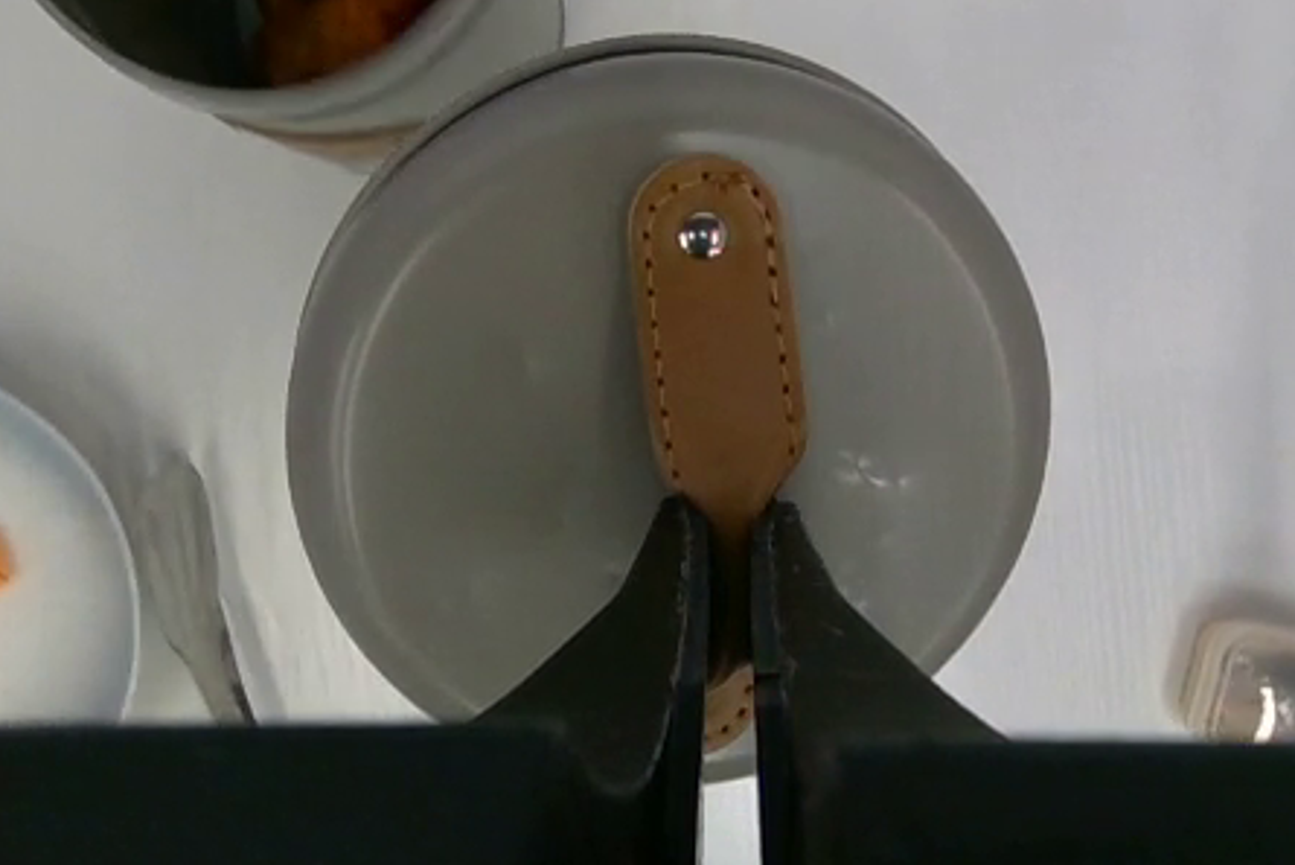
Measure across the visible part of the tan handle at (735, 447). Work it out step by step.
True span ≈ 1.8 cm
Edge pixels: (659, 458), (804, 439)
Apparent span = sqrt((804 - 659)^2 + (458 - 439)^2) = 146 px
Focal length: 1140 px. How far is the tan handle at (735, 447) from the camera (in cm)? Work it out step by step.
Distance = focal length * true span / apparent span = 1140 * 1.8 / 146 = 14.1 cm
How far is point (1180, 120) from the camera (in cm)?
40.2
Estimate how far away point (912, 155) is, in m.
0.149
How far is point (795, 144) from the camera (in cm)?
14.3
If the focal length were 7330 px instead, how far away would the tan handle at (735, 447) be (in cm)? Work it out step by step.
Distance = focal length * true span / apparent span = 7330 * 1.8 / 146 = 90.4 cm
